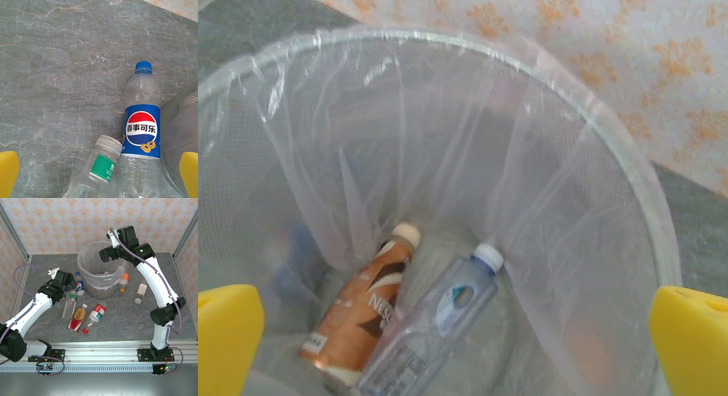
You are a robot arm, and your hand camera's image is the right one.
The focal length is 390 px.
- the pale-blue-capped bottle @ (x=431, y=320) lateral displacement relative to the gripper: left: 2.4 cm
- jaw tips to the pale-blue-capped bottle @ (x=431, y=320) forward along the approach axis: 20.7 cm
